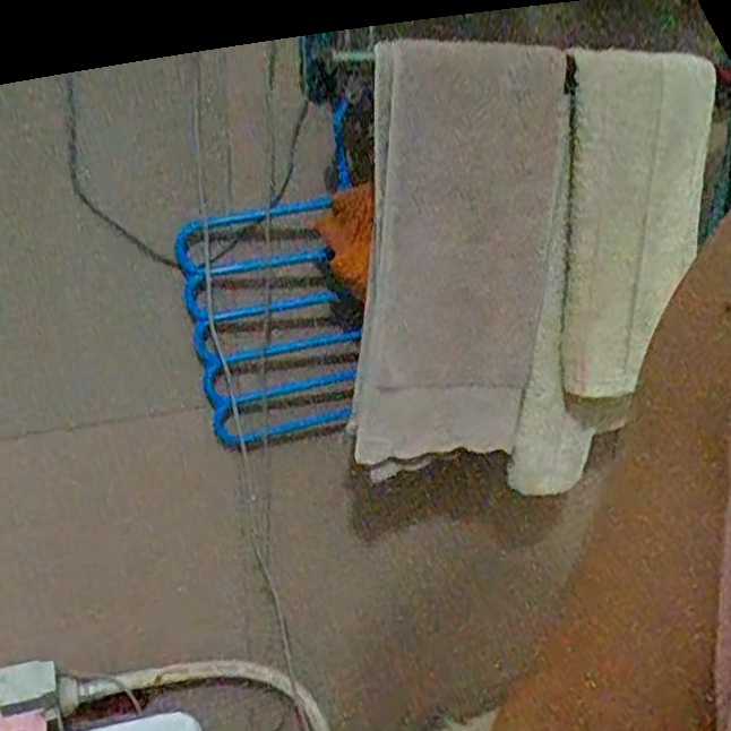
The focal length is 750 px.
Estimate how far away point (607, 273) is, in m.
0.658
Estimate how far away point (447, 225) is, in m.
0.599
